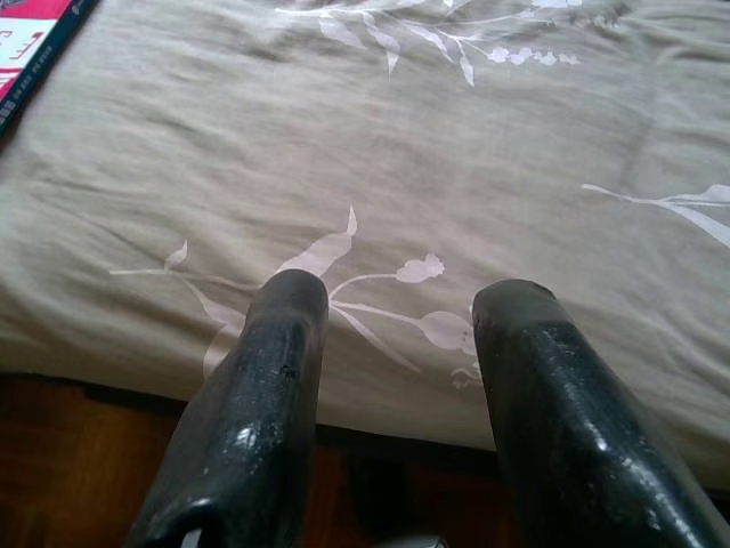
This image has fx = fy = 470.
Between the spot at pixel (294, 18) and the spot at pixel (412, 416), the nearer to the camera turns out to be the spot at pixel (412, 416).
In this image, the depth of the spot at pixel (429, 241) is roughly 28cm.
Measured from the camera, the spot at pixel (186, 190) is 28cm away.
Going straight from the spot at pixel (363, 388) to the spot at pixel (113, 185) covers 20cm.
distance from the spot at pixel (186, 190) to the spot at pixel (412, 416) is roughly 19cm
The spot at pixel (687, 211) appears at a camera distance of 29cm.
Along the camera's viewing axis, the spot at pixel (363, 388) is 27cm out.
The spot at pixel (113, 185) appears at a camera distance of 28cm.
